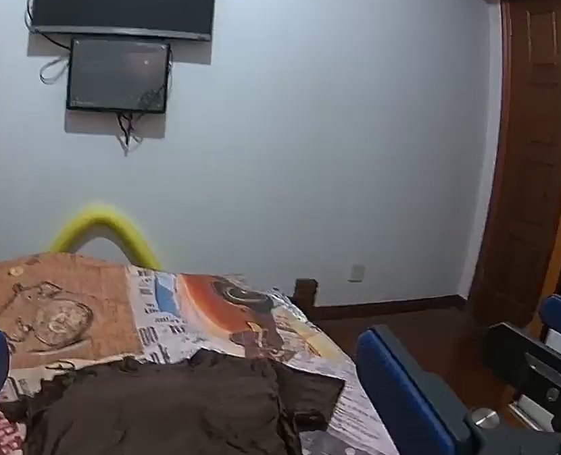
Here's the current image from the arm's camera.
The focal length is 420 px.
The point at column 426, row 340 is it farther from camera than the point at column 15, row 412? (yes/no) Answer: yes
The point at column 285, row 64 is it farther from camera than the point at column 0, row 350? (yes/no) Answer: yes
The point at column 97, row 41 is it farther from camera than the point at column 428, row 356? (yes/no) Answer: no
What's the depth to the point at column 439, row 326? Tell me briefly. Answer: Its depth is about 2.25 m.
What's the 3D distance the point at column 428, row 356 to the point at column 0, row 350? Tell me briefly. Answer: Best guess: 2.10 m.
